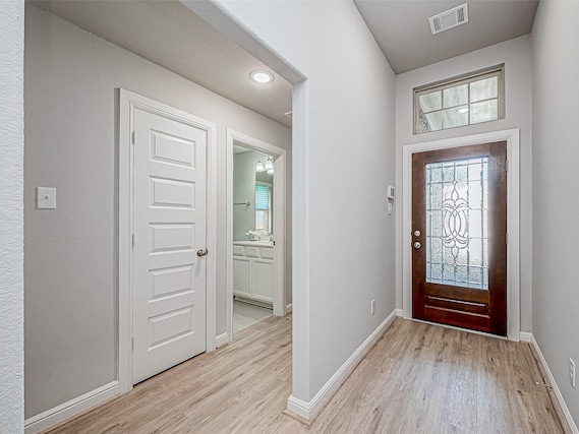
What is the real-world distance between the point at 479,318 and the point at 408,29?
280 cm

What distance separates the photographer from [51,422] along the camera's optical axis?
1726 millimetres

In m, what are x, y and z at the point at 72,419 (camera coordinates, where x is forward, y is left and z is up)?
(1.79, 1.29, -1.21)

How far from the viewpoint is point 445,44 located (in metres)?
2.72

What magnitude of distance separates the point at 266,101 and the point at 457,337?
2982 millimetres

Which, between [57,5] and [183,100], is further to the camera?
[183,100]

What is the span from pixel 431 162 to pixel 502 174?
646mm

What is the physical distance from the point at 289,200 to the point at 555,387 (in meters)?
2.88

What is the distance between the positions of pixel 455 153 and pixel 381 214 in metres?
1.00

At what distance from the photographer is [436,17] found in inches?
92.4

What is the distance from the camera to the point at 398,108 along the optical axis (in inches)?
130

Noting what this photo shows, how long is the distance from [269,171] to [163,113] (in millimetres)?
2915

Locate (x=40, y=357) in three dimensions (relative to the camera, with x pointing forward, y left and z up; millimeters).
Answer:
(1704, 1408, -796)

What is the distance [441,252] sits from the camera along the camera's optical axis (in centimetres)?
300

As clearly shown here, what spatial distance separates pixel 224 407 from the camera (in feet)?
6.02

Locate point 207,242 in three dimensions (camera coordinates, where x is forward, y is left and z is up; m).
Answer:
(2.66, 0.74, -0.23)

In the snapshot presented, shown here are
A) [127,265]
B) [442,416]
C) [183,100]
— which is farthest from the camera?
[183,100]

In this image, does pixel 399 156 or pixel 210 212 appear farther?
pixel 399 156

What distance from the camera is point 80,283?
187 cm

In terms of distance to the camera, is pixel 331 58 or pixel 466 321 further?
pixel 466 321

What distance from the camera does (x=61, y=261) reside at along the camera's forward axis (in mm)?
1789

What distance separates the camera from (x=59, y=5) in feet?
5.54

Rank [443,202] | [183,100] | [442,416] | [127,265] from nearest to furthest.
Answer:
[442,416]
[127,265]
[183,100]
[443,202]
